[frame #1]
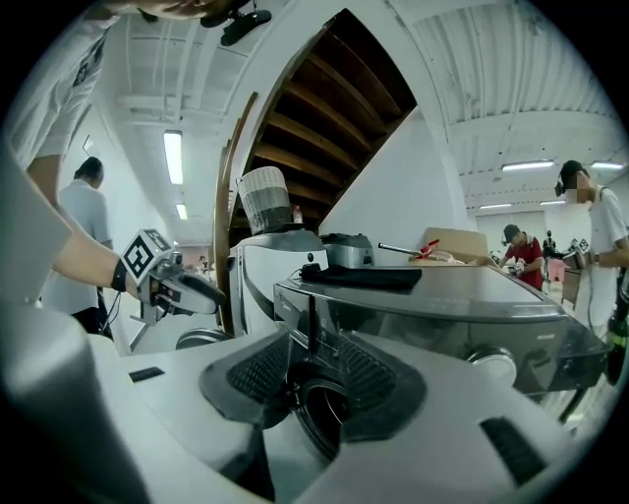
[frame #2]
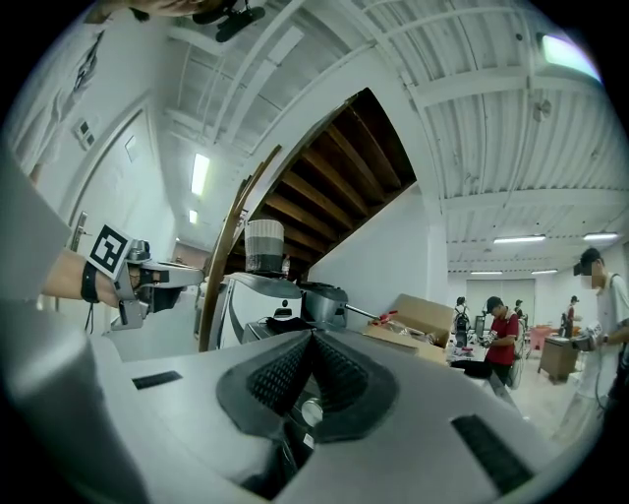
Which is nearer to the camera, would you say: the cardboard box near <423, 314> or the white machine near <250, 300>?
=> the white machine
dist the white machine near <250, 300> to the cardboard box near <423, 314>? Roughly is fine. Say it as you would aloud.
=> one hundred fifty-two centimetres
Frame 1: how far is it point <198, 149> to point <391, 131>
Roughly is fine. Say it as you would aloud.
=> two hundred fifty-four centimetres
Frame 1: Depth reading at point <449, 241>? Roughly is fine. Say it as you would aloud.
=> one hundred six centimetres
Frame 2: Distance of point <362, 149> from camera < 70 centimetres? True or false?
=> false
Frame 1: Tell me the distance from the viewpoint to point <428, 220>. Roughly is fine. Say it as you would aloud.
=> one hundred twenty-five centimetres
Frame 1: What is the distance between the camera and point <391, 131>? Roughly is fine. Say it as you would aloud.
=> one hundred twenty-seven centimetres
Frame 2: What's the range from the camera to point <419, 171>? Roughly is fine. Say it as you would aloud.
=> one hundred twenty-seven centimetres
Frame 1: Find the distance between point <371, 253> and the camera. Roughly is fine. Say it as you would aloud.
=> one hundred forty-two centimetres
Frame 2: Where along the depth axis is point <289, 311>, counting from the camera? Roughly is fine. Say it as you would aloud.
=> one hundred five centimetres
